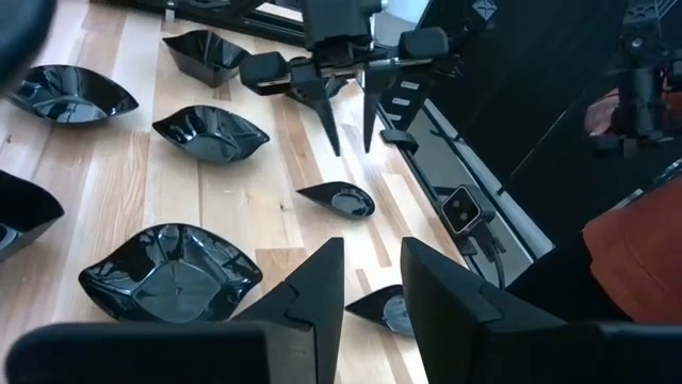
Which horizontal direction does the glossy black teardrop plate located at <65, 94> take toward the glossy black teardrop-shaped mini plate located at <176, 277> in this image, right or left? right
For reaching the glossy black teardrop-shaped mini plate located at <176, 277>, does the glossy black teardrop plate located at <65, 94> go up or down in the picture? down
